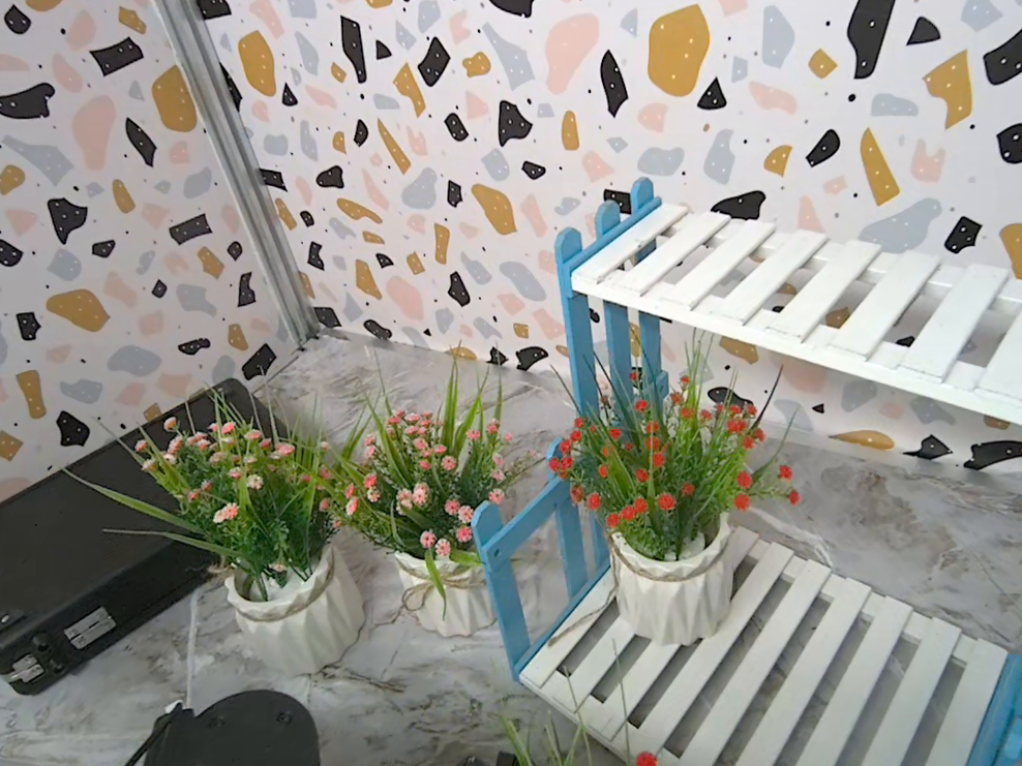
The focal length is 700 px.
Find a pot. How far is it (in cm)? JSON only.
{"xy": [306, 618], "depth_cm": 53.1}
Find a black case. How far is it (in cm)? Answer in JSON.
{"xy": [64, 583], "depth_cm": 59.2}
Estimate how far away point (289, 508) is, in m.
0.501
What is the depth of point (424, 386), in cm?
84.3
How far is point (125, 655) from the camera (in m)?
0.601
